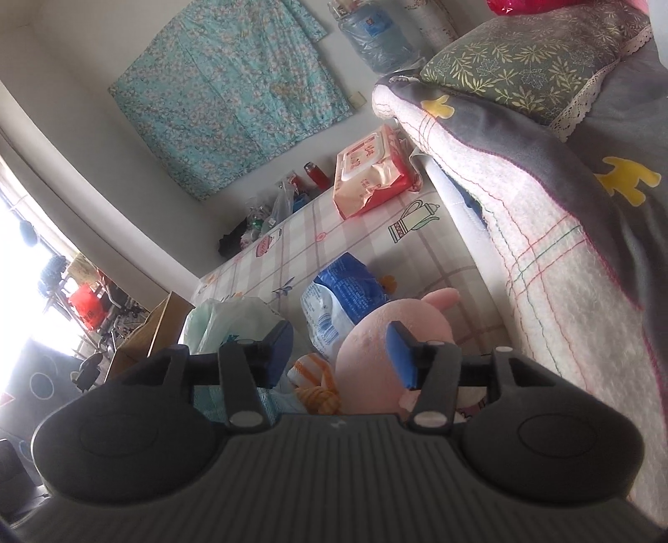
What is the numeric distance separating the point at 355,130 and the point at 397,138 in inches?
57.57

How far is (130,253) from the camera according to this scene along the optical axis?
1.584 meters

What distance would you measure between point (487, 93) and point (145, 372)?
41.7 centimetres

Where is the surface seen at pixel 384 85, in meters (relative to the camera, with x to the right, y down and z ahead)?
(0.082, -0.304, 0.505)

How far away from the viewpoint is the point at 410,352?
0.095 m

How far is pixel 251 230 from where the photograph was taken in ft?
6.378

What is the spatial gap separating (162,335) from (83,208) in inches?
62.83

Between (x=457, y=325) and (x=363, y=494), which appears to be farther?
(x=457, y=325)

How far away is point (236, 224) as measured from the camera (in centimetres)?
216.3

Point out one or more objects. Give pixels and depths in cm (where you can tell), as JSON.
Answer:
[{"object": "pink plush toy", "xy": [384, 355]}, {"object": "leaf-print pillow", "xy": [522, 63], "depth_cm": 29.1}]

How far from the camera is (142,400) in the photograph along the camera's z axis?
55 mm

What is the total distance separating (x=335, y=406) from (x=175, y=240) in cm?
178.2

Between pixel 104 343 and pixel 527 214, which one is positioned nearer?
pixel 527 214

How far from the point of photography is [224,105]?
1.663 metres

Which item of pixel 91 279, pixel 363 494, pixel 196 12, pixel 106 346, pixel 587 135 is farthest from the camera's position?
pixel 91 279

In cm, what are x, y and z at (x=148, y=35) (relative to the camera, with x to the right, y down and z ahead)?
(-117.8, -134.3, 129.9)

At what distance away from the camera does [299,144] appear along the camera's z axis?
186.5 centimetres

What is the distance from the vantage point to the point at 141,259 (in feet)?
5.303
